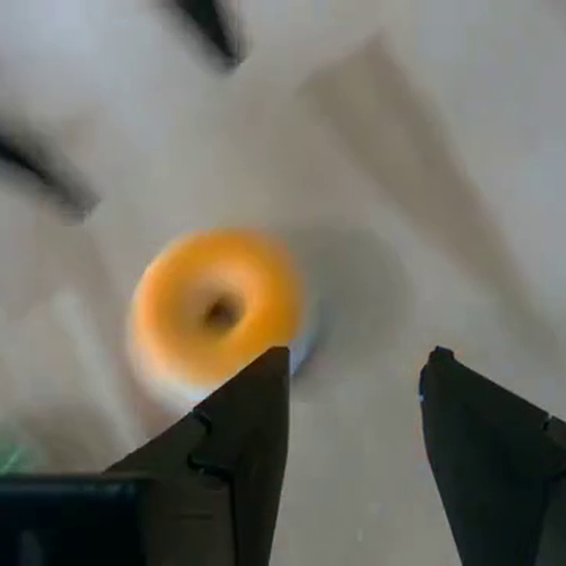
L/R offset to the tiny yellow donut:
3.7 cm left
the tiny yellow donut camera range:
13.5 cm
